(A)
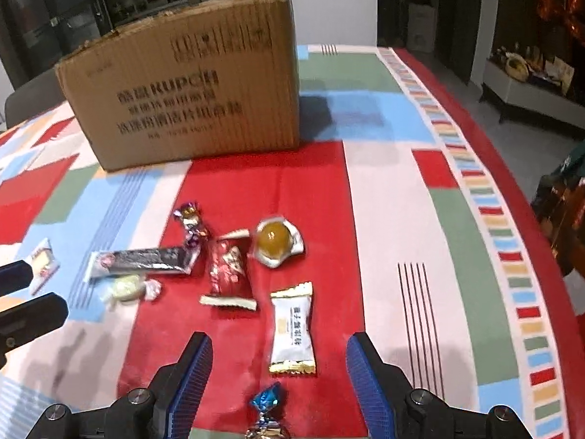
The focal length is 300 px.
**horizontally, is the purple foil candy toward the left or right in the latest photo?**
left

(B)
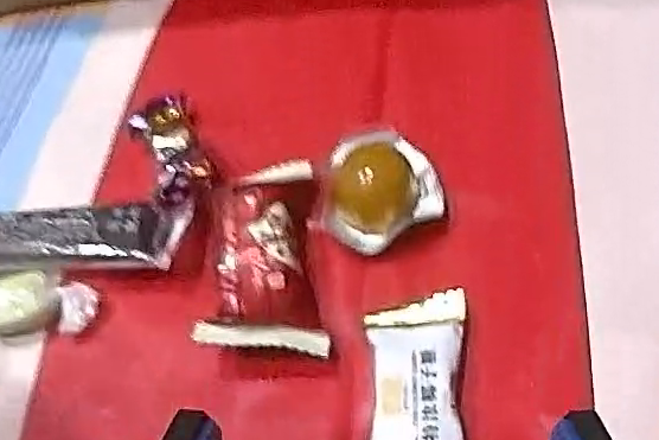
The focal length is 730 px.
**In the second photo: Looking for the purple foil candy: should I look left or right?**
left

